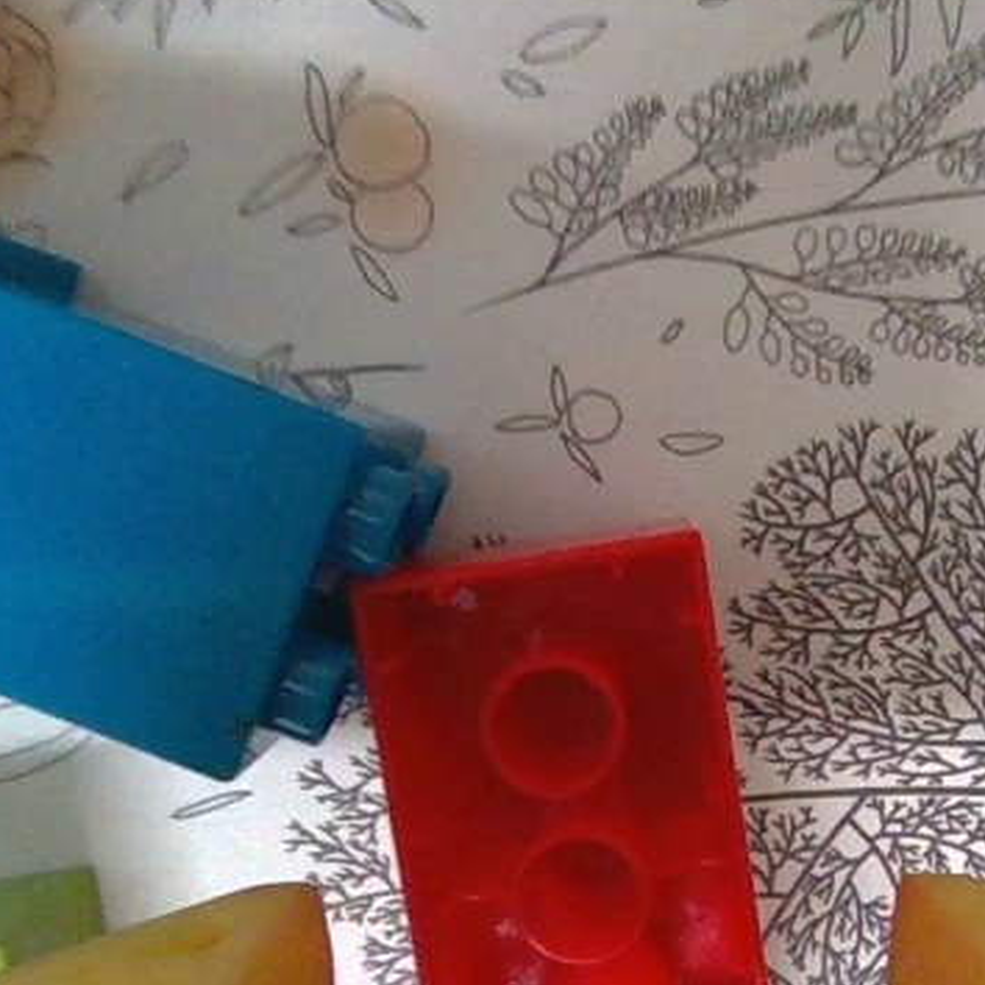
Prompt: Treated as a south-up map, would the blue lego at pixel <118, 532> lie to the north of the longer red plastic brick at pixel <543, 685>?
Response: No.

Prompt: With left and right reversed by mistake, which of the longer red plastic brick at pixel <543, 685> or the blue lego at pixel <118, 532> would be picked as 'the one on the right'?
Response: The blue lego.

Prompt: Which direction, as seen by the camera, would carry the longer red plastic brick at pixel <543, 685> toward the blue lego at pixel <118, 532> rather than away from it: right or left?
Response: Left.

